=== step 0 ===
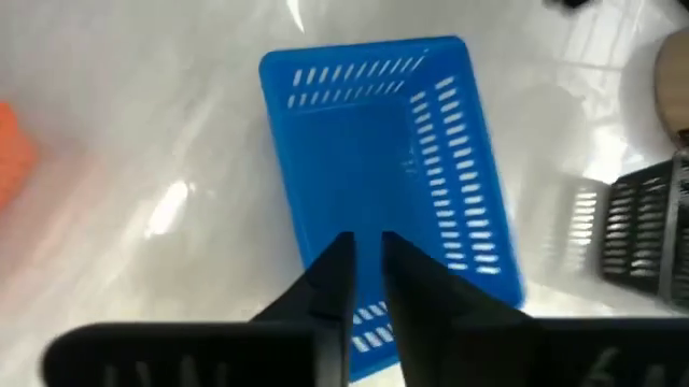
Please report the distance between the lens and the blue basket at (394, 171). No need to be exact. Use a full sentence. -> The distance between the lens and the blue basket at (394, 171) is 22 cm.
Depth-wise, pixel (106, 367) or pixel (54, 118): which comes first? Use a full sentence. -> Of pixel (54, 118) and pixel (106, 367), the one nearer the lens is pixel (106, 367).
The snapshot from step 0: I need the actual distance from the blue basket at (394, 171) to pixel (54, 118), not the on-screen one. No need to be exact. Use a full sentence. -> The distance from the blue basket at (394, 171) to pixel (54, 118) is 18 cm.
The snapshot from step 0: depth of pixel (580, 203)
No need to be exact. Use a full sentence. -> The estimated depth of pixel (580, 203) from the camera is 26 cm.
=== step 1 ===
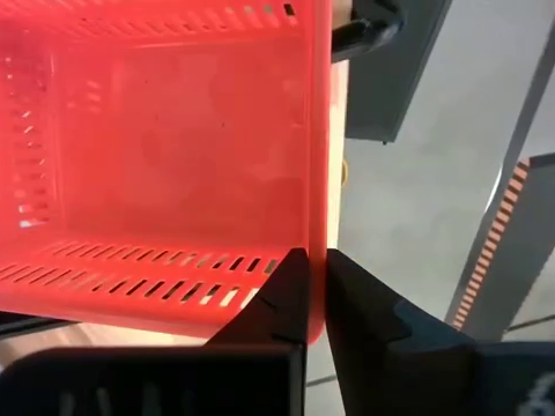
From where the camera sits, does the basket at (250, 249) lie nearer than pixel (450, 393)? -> No
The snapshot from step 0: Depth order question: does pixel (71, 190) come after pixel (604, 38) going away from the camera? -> No
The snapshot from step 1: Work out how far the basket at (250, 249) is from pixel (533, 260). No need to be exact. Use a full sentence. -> Measured in 3D, the distance from the basket at (250, 249) to pixel (533, 260) is 205 cm.
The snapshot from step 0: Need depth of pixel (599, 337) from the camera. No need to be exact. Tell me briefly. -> The camera's distance to pixel (599, 337) comes out to 4 cm.
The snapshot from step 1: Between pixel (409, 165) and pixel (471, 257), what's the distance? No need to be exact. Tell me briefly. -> The distance separating pixel (409, 165) and pixel (471, 257) is roughly 67 cm.
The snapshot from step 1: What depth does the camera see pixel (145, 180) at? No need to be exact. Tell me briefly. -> The range from the camera to pixel (145, 180) is 21 cm.
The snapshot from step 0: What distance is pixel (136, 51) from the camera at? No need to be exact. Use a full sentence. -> Relative to the camera, pixel (136, 51) sits at a depth of 18 cm.
